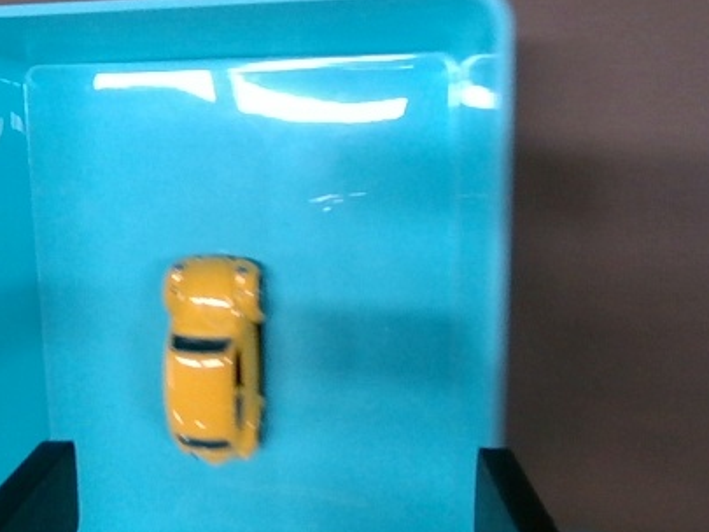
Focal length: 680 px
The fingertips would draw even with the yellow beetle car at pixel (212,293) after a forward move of 16.5 centimeters.
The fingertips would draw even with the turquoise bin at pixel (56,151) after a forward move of 19.3 centimeters.
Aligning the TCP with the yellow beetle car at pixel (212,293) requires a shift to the left.
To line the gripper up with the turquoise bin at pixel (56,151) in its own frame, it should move 12.6 centimeters left and 8.6 centimeters up.
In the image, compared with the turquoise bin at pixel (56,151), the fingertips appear lower.
